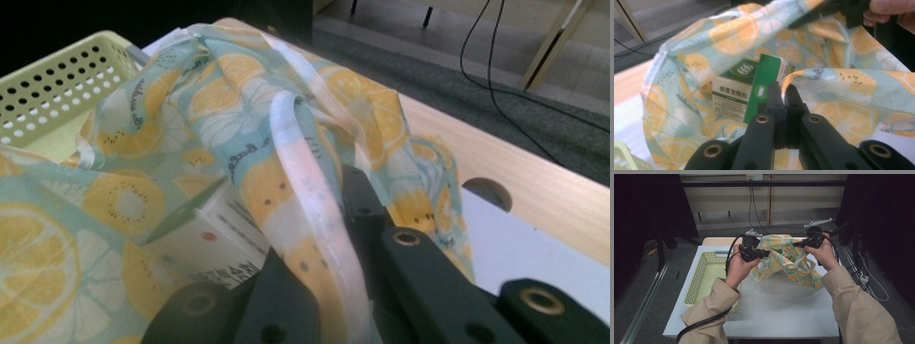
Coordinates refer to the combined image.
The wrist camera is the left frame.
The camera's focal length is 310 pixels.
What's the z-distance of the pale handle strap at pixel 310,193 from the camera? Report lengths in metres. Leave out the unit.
0.071
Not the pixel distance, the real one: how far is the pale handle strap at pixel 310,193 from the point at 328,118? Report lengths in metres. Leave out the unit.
0.054
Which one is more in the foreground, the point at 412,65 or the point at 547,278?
point at 547,278
